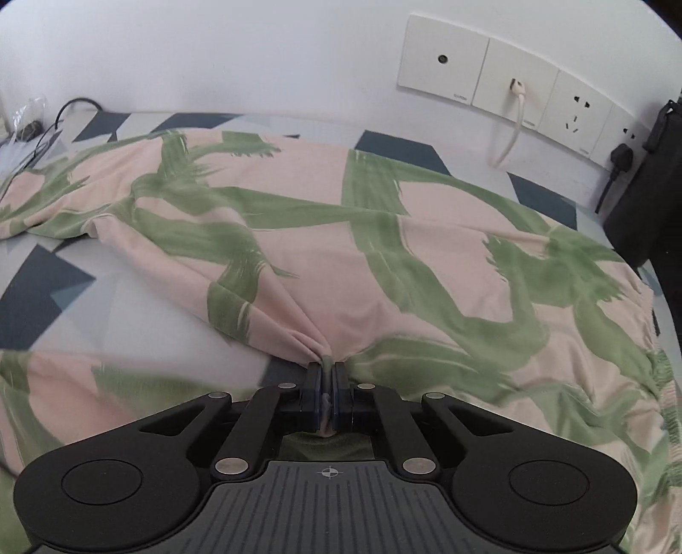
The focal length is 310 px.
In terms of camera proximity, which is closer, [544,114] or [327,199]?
[327,199]

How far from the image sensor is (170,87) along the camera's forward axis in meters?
0.34

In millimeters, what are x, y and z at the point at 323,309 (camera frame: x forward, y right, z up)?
(157, -1, -6)

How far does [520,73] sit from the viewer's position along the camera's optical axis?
0.749 ft

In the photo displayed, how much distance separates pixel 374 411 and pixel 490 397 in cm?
8.3

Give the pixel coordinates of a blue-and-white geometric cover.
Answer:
(47, 280)

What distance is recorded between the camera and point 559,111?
0.793 ft

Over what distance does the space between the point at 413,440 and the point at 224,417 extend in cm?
5.1

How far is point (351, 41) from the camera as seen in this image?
0.859ft

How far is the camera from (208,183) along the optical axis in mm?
220

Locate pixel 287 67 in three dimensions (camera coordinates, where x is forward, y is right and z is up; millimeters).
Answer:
(301, -43, 268)

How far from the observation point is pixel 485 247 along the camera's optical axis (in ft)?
0.63

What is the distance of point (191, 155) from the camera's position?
0.25 meters

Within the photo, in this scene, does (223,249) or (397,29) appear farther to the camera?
(397,29)

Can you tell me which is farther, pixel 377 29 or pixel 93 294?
pixel 377 29

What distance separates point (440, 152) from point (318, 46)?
0.19 meters

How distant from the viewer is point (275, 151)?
0.25 m

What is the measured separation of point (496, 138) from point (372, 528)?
15.59 inches
